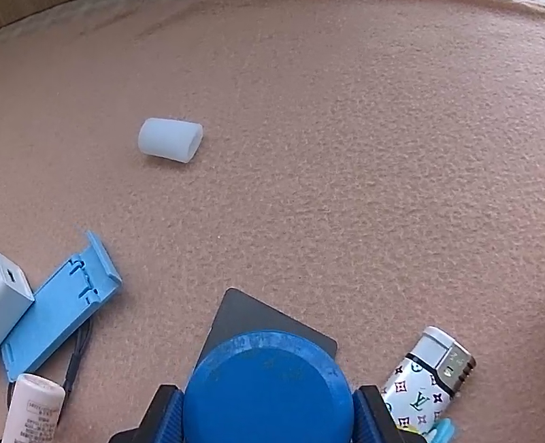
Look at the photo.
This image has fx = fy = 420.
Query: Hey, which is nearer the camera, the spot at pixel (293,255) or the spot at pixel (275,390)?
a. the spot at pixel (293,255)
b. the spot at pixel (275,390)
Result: b
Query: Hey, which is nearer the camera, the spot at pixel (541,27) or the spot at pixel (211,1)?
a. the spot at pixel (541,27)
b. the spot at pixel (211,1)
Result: a
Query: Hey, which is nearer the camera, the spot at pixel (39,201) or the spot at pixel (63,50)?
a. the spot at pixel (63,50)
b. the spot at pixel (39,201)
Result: b
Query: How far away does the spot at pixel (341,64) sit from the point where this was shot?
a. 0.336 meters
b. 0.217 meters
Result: b
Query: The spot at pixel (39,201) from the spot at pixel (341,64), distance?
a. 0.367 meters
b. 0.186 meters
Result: b
